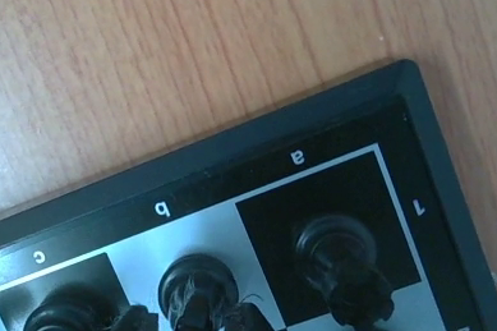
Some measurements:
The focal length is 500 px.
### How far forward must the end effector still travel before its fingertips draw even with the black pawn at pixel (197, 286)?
0.011 meters

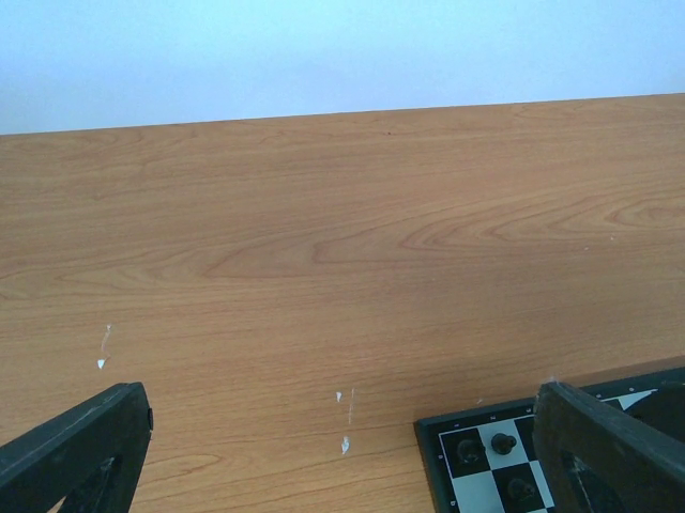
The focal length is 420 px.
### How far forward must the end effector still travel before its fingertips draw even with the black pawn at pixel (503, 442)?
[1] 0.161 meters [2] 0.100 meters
1

